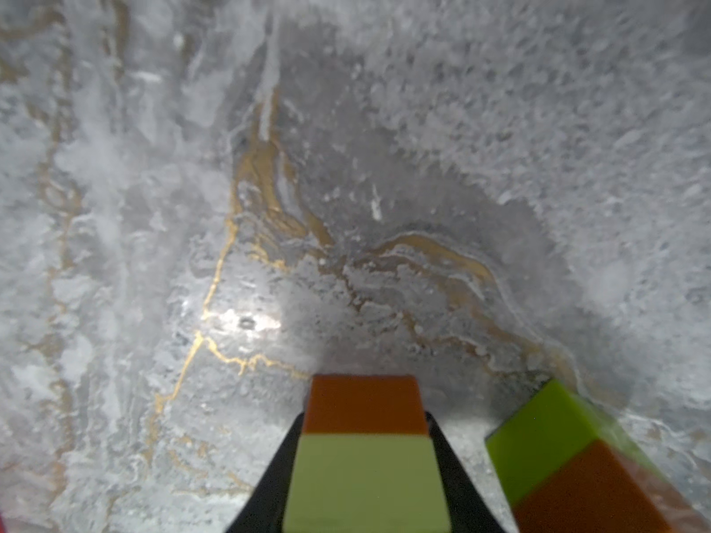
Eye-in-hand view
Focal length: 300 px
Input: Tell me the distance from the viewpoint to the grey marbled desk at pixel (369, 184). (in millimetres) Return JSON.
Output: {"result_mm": 69}
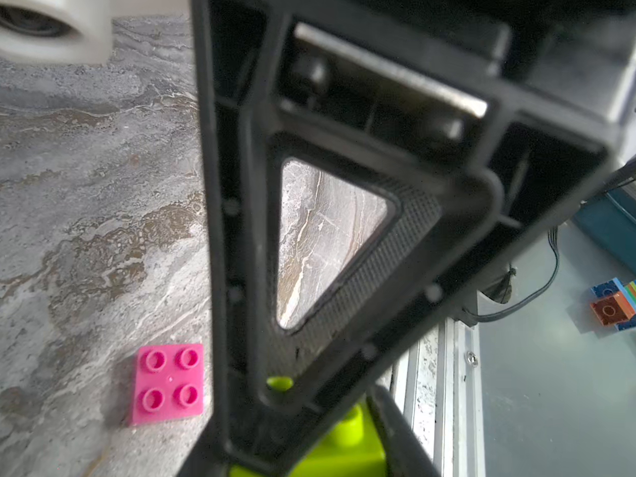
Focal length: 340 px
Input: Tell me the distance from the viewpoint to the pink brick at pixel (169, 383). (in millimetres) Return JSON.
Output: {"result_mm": 174}
